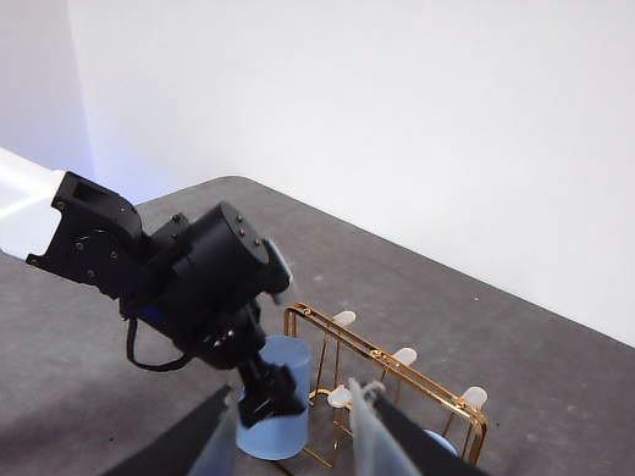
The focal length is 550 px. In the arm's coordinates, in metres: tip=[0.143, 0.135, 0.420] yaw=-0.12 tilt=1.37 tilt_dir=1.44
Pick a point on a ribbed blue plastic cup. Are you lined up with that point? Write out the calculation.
Ribbed blue plastic cup: at (276, 438)
Spot straight below the gripper: below the image
Error right in the image ≈ 0.004 m
Error up in the image ≈ 0.282 m
Image right, in the arm's axes = (cos(yaw), sin(yaw)) = (cos(-0.12), sin(-0.12)) = (0.993, -0.120)
Image up, in the arm's axes = (-sin(yaw), cos(yaw)) = (0.120, 0.993)
Move = error right × image right + error up × image up = 0.004 × (0.993, -0.120) + 0.282 × (0.120, 0.993) = (0.038, 0.280) m
Goal = tip + move = (0.143, 0.135) + (0.038, 0.280) = (0.181, 0.415) m
Length of the move = √(0.038² + 0.280²) = 0.283 m
Lined up (within 0.02 m)? 0.283 ≥ 0.02, so no
